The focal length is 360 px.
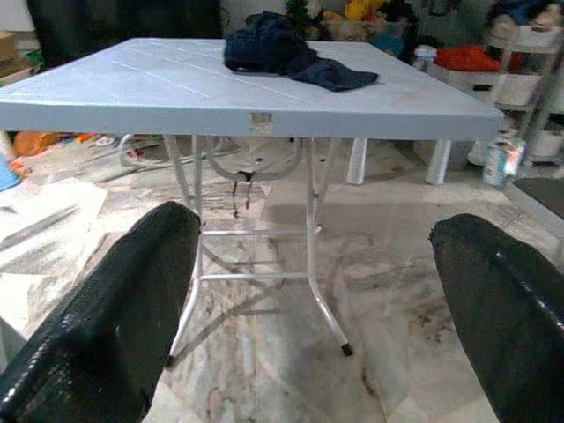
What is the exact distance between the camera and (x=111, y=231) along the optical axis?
138.4 centimetres

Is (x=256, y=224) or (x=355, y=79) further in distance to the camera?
(x=256, y=224)

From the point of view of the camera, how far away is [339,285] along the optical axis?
1.189m

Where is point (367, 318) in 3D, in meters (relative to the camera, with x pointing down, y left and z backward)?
(0.334, -0.256, -1.078)

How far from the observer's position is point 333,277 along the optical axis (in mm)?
1224

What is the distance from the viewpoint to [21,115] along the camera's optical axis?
486 mm

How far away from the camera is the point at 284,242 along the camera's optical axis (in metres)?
1.359

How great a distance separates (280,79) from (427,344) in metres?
0.830

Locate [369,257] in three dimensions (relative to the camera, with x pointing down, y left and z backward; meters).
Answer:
(0.182, -0.320, -1.311)

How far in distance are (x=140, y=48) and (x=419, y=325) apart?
108.6 centimetres

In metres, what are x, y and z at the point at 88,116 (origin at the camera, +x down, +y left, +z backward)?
(-0.128, 0.271, -0.495)

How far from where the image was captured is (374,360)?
96.0 centimetres

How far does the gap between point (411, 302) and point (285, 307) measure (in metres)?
0.406

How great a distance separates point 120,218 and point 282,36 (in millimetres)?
1104

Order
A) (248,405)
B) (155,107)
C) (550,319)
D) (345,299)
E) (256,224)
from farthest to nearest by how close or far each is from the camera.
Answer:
1. (256,224)
2. (345,299)
3. (248,405)
4. (155,107)
5. (550,319)

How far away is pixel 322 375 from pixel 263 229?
1.882ft

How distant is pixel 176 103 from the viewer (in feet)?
1.657

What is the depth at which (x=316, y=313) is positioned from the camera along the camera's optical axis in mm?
1079

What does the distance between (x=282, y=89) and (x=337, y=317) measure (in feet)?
2.422

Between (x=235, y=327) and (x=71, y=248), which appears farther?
(x=71, y=248)

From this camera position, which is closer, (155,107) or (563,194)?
(155,107)

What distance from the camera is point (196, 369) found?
92.0 centimetres

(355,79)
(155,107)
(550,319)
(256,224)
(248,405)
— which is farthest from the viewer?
(256,224)
